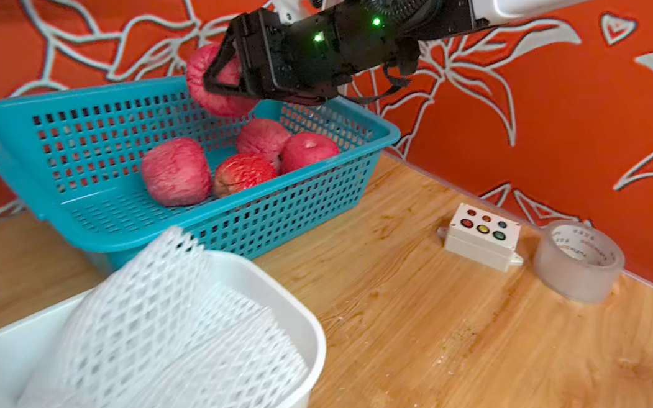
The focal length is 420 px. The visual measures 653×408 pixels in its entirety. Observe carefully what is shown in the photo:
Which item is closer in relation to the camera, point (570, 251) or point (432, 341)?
point (432, 341)

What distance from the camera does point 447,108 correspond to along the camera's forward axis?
2.256 feet

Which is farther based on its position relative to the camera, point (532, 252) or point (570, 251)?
point (532, 252)

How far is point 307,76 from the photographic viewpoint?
0.392 metres

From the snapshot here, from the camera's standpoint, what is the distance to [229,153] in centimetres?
62.1

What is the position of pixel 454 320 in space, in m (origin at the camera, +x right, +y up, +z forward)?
(0.131, -0.111, 0.404)

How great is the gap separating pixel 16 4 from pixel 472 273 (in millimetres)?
524

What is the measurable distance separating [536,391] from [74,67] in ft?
1.881

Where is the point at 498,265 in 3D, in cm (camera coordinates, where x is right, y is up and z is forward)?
(20.7, -6.9, 47.0)

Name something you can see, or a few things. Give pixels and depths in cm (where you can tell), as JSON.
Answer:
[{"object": "tape roll", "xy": [578, 262], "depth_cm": 41.9}, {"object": "red-pink apple", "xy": [229, 106]}, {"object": "button box", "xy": [483, 235], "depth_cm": 47.1}]

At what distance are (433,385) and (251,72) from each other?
310 millimetres

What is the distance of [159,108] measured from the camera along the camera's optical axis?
0.563 meters

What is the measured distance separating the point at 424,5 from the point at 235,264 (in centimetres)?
24.1

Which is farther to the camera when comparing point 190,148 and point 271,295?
point 190,148

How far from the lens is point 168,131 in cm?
57.8

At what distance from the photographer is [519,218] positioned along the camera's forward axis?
0.652 m

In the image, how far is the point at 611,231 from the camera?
55.4 cm

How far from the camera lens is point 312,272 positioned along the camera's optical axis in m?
0.455
